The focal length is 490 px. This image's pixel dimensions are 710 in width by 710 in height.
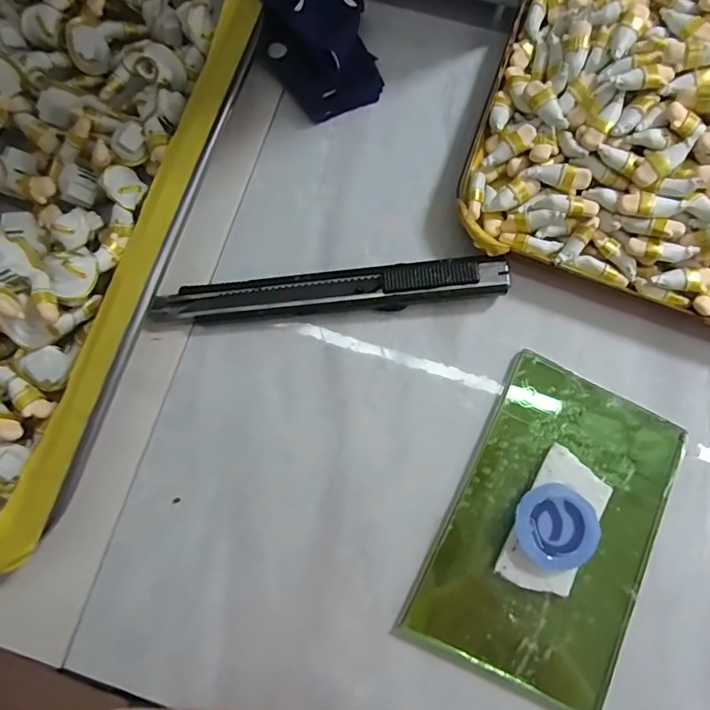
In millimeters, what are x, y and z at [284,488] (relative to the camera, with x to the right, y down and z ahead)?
(-25, 48, 182)

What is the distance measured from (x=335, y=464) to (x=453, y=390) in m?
0.051

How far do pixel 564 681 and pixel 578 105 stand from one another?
20.0cm

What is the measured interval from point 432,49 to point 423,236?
8.4 centimetres

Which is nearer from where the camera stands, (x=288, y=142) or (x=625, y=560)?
(x=625, y=560)

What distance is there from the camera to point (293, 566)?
17.9cm

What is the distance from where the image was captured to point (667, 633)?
0.539ft

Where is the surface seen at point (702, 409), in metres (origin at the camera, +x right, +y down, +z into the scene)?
(0.128, 0.020, 0.174)

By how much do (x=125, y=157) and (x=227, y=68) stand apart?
0.052 m

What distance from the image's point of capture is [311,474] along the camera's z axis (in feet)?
0.597

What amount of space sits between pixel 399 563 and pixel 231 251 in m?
0.135

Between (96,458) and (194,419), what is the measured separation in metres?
0.037

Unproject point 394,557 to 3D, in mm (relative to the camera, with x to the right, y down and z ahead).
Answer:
(15, 72, 177)

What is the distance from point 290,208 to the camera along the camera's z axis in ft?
0.652

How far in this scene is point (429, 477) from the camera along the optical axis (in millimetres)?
179

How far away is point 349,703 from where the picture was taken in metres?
0.171

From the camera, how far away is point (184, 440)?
189mm

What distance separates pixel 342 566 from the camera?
17.8 centimetres

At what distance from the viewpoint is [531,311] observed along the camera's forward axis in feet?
0.607
